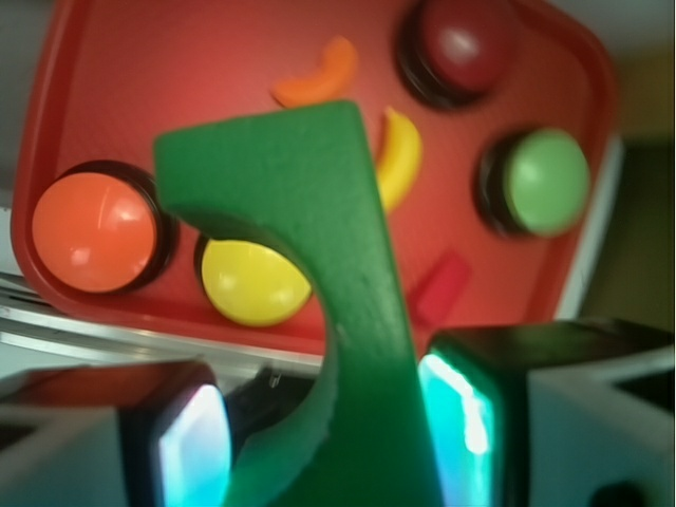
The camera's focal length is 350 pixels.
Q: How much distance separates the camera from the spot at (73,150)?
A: ~216 mm.
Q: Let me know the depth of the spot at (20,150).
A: ~200 mm.
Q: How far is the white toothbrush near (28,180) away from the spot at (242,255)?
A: Not visible.
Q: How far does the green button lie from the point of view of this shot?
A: ~238 mm.
